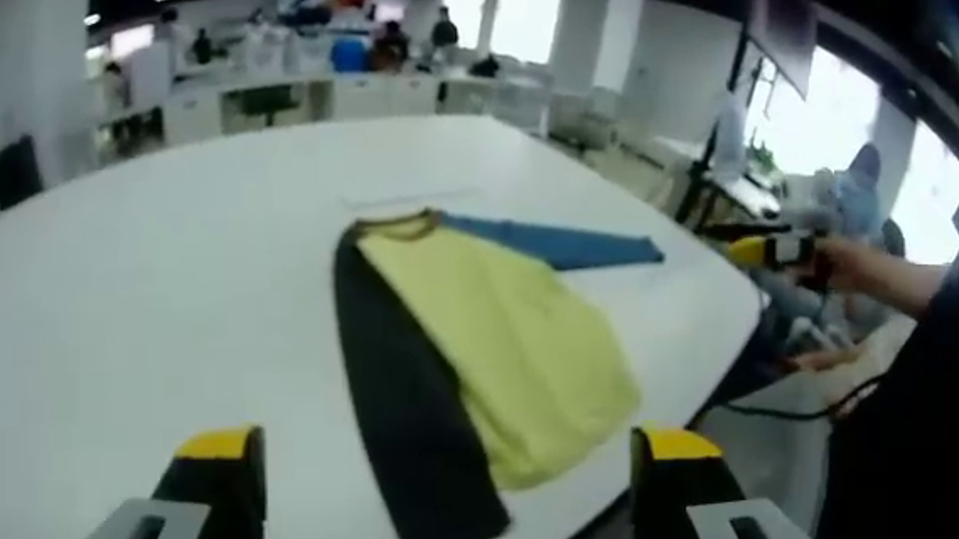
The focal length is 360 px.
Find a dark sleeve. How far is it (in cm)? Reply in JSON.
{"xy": [420, 438], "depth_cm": 28.9}
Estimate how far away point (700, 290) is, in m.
0.55
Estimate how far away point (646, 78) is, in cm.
380.5
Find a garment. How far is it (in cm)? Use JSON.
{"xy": [548, 384], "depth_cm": 35.3}
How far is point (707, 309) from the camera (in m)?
0.51
